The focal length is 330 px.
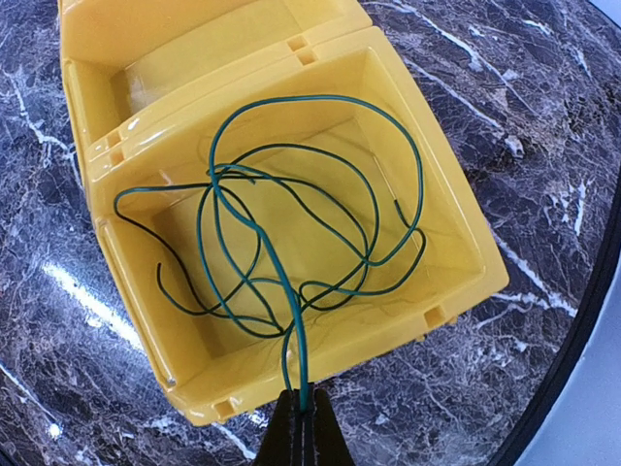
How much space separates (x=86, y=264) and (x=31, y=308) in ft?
0.262

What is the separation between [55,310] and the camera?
0.678 feet

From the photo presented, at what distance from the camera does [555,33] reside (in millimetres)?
189

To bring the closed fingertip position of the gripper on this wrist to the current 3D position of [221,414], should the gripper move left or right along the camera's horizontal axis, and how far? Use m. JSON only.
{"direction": "left", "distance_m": 0.032}

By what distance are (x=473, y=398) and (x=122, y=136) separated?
24.9 cm

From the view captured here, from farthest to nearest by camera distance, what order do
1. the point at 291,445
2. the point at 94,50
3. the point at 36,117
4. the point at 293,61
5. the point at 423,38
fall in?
the point at 36,117
the point at 423,38
the point at 94,50
the point at 293,61
the point at 291,445

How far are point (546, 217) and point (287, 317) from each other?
185 mm

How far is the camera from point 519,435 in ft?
0.599

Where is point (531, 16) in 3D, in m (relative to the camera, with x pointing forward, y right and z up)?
(0.191, 0.193, 0.182)

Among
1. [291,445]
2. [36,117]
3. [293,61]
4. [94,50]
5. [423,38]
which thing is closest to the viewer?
[291,445]

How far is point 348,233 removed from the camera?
0.626 feet

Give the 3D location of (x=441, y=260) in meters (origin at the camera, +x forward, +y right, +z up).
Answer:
(0.145, 0.065, -0.012)

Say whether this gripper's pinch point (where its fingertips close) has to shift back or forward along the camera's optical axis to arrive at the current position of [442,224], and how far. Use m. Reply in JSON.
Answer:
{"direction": "forward", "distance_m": 0.037}

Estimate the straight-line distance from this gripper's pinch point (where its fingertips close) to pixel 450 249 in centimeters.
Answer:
8.7

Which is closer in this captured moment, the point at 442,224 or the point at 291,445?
the point at 291,445

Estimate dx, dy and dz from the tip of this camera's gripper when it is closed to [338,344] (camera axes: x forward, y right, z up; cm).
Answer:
(2.5, 1.3, 1.1)

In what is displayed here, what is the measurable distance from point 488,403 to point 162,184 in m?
0.242

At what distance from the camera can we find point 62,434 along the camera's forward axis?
202 millimetres

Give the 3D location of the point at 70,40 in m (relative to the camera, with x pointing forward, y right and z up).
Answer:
(0.151, -0.147, 0.123)

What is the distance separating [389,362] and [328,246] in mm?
81

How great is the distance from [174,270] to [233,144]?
0.088 meters

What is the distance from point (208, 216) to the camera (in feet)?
0.649

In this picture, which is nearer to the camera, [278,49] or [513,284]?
[278,49]

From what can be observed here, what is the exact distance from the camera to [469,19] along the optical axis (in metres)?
0.195

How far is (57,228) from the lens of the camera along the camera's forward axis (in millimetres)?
210

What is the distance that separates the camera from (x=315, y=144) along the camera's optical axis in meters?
0.194
